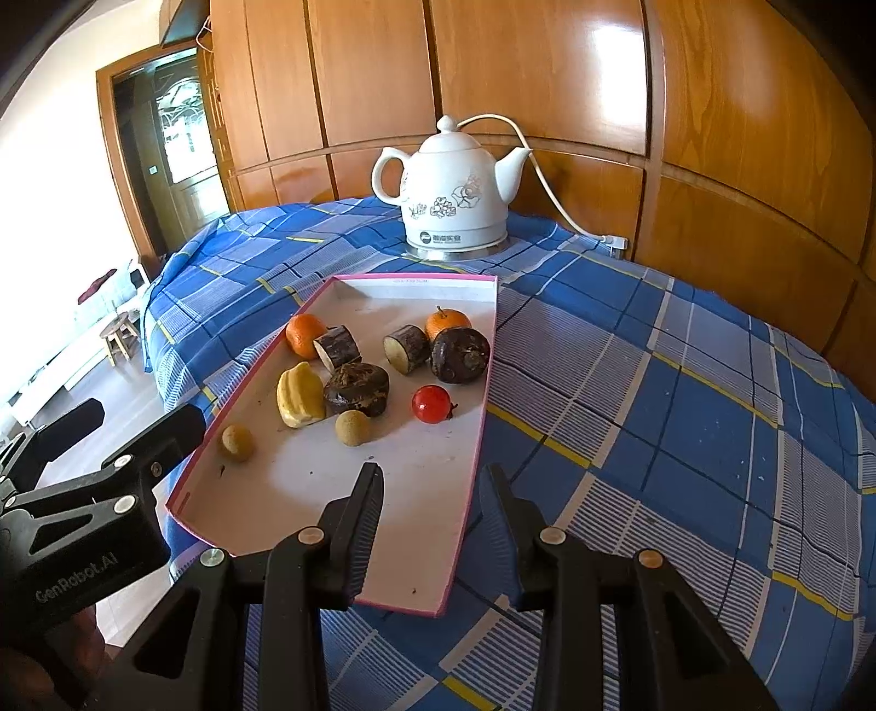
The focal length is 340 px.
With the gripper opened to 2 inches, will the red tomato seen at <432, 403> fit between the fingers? yes
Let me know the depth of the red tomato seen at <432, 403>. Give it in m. 0.220 meters
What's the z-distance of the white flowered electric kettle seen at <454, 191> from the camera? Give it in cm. 36.6 centimeters
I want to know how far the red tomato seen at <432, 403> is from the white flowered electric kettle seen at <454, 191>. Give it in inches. 11.4 inches
